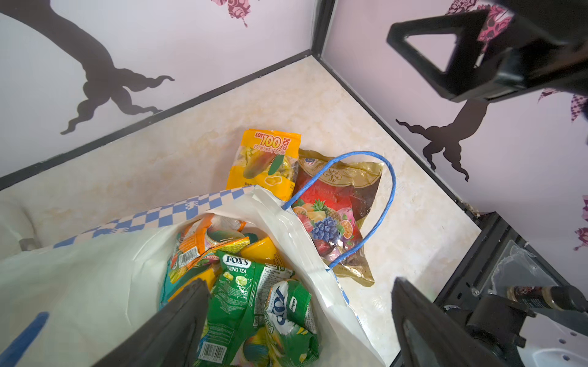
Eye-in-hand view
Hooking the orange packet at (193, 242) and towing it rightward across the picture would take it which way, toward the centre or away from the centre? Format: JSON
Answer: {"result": "toward the centre"}
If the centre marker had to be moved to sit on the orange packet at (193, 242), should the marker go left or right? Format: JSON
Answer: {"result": "left"}
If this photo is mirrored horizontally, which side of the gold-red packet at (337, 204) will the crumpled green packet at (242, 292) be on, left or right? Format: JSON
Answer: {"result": "right"}
